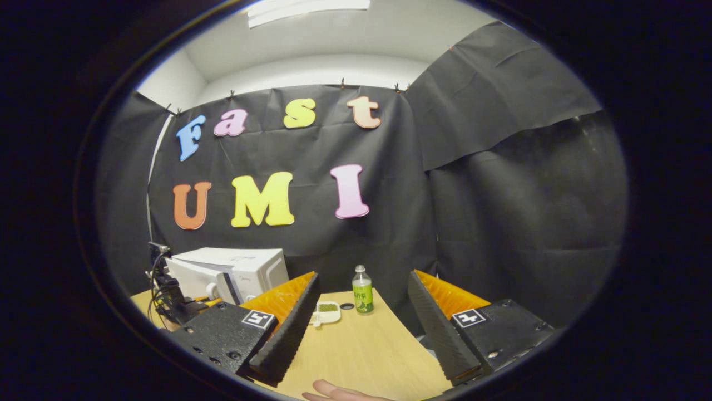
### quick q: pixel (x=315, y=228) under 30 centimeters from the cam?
nope

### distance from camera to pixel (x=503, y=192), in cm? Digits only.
44

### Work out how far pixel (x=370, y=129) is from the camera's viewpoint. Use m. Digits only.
0.92

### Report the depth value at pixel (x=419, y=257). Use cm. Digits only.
84

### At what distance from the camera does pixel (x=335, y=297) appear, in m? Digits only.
0.65

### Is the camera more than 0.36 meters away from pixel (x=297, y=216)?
yep

